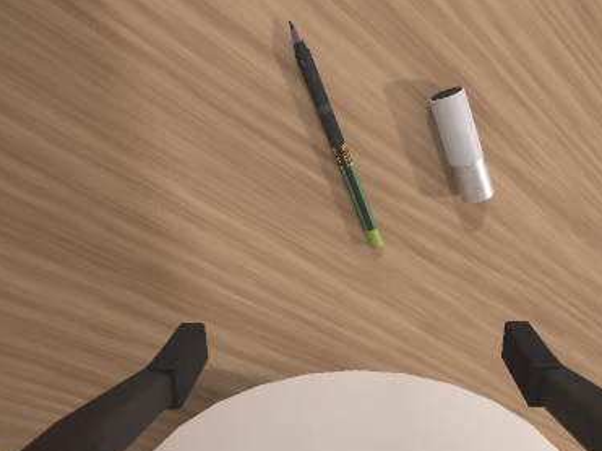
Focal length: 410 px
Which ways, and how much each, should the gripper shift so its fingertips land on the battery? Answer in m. 0.063 right, 0.046 up, 0.129 forward
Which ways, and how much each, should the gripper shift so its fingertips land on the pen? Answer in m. 0.011 left, 0.051 up, 0.115 forward
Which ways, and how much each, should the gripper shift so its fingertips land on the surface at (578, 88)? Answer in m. 0.155 right, 0.079 up, 0.181 forward
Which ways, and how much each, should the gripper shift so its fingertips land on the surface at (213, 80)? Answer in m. 0.071 left, 0.082 up, 0.102 forward
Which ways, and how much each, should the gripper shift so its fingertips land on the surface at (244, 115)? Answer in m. 0.058 left, 0.064 up, 0.107 forward
